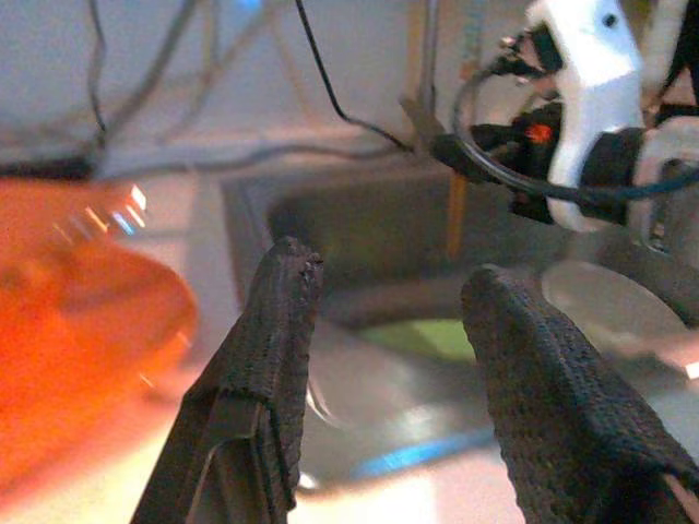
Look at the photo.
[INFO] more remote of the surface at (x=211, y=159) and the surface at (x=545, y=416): surface at (x=211, y=159)
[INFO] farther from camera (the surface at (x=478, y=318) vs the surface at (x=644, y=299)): surface at (x=644, y=299)
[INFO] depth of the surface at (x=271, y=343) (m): 0.070
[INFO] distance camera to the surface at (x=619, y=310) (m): 0.542
